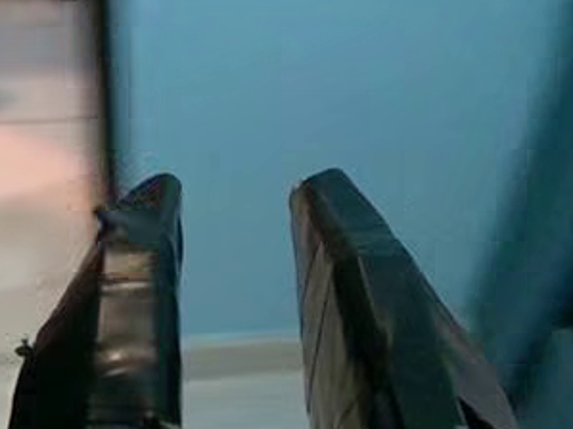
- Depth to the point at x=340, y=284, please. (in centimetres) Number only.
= 8.0
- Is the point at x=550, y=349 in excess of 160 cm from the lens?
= no
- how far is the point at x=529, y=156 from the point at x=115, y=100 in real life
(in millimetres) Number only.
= 420
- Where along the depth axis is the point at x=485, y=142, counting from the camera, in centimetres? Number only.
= 81.8
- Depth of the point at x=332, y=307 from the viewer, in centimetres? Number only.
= 8.1
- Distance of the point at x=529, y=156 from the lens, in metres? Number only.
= 0.828
